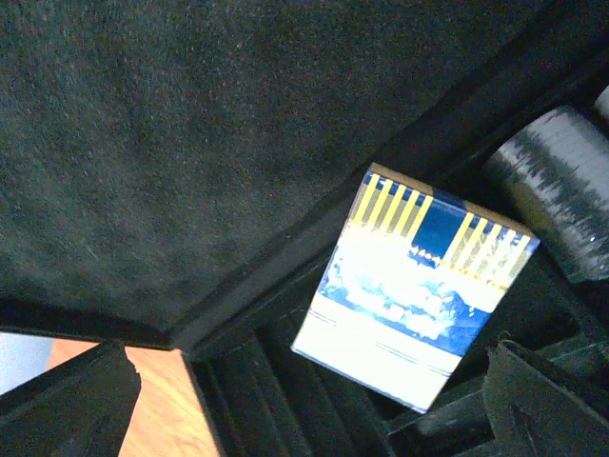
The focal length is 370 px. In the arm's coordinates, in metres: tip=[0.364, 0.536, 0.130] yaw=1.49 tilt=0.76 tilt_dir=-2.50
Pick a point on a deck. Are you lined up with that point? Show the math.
Deck: at (414, 286)
Spot straight below the gripper: (396, 325)
Error right in the picture ≈ 0.009 m
Error up in the picture ≈ 0.017 m
Picture right, in the arm's axes = (cos(yaw), sin(yaw)) = (cos(1.49), sin(1.49)) = (0.081, 0.997)
Picture up, in the arm's axes = (-sin(yaw), cos(yaw)) = (-0.997, 0.081)
Move = error right · picture right + error up · picture up = 0.009 · (0.081, 0.997) + 0.017 · (-0.997, 0.081) = (-0.016, 0.010) m
New position = tip + move = (0.364, 0.536) + (-0.016, 0.010) = (0.348, 0.546) m
Distance to move = √((-0.016)² + 0.010²) = 0.019 m
Lined up (within 0.02 m)? 0.019 < 0.02, so yes
